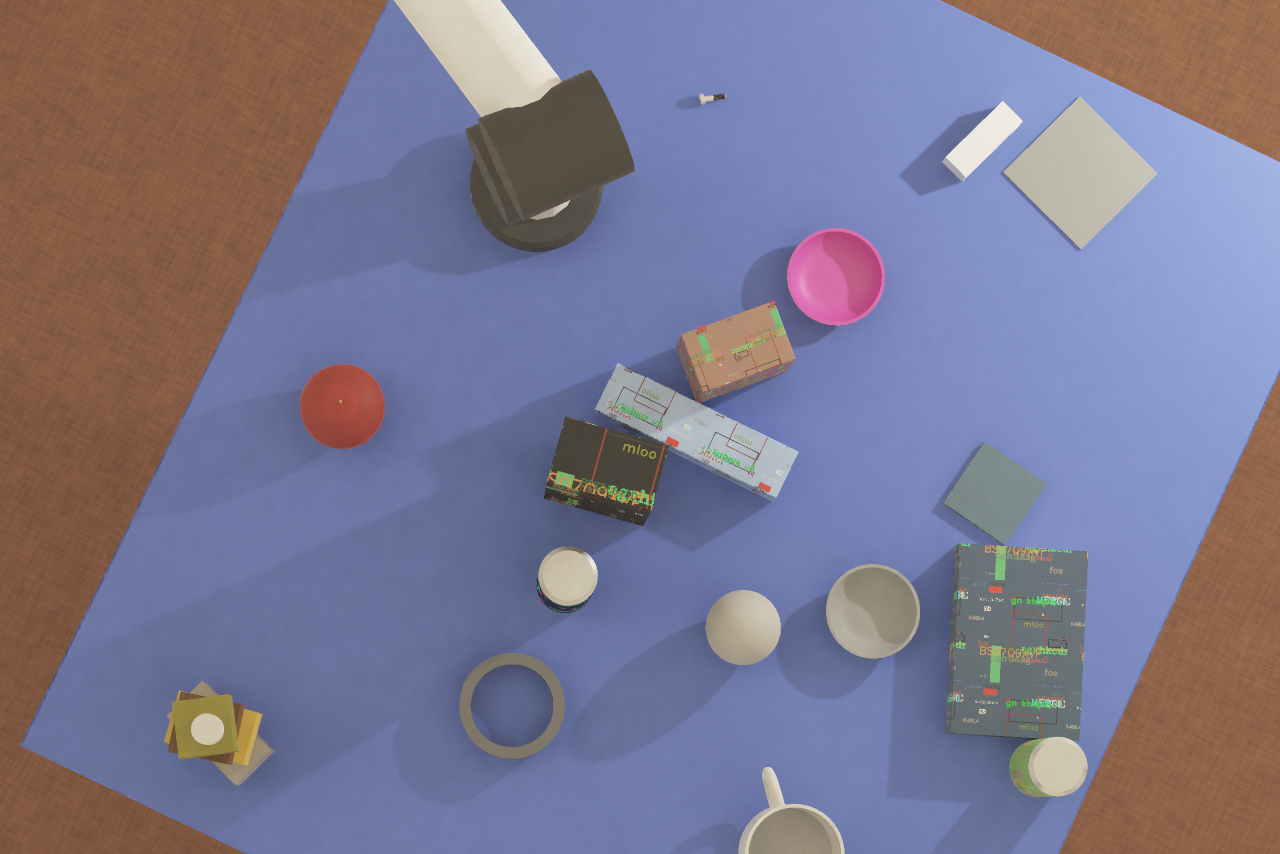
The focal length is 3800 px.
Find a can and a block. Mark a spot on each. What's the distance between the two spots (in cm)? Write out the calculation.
Can: at (1048, 767), depth ≈ 338.9 cm
Block: at (982, 141), depth ≈ 355.4 cm
Offset across the image ≈ 57.2 cm
Depth offset = 355.4 - 338.9 = 16.5 cm
Total distance = √(offset across the image² + depth offset²) = √(57.2² + 16.5²) = 59.5 cm
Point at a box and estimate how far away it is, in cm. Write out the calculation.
Position in the image: (696, 432)
Edges: (605, 388), (785, 476)
Size in the image = √((785 - 605)² + (476 - 388)²) = 200 px
True size ≈ 18.5 cm
Depth = focal length × true size / size in the image = 3800 × 18.5 / 200 = 351.5 cm
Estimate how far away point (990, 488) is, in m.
3.54
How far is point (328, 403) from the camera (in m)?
3.46
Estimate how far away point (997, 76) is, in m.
3.59
